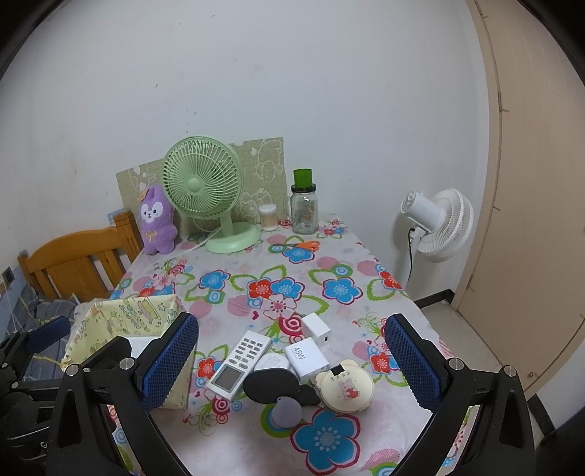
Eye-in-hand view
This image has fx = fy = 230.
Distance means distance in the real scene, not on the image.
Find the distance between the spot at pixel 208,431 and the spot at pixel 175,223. 67.4 centimetres
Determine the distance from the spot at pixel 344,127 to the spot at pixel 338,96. 11.5 centimetres
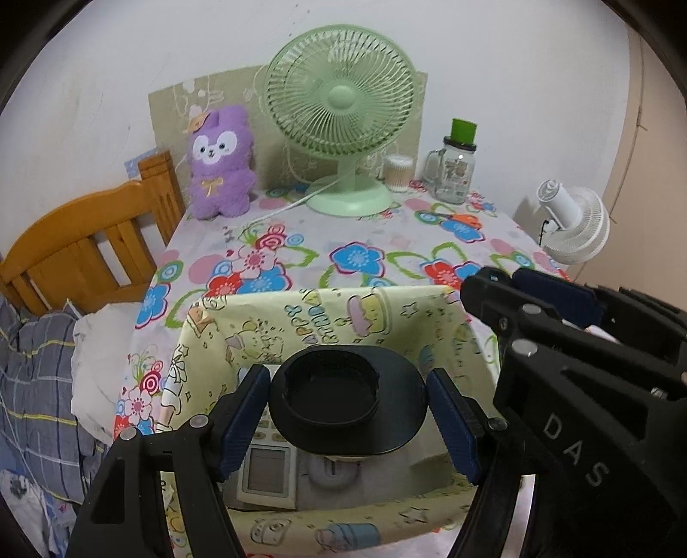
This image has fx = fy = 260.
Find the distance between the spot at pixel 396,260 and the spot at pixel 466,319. 21.0 centimetres
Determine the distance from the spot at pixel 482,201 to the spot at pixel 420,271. 35.4 centimetres
